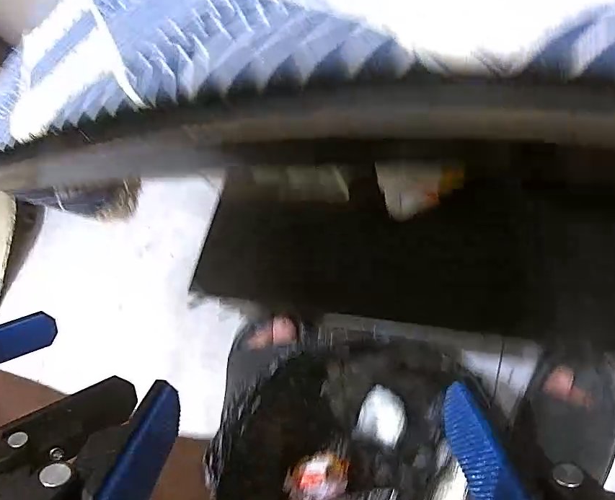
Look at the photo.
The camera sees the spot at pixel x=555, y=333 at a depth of 14.9 inches.
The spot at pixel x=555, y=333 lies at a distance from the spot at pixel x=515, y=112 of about 14.1 inches.
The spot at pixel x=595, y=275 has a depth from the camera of 15.0 inches.
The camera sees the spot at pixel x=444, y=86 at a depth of 4.3 inches.
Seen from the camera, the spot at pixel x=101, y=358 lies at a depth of 27.2 inches.
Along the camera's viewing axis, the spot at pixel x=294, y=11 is 5.6 inches out.
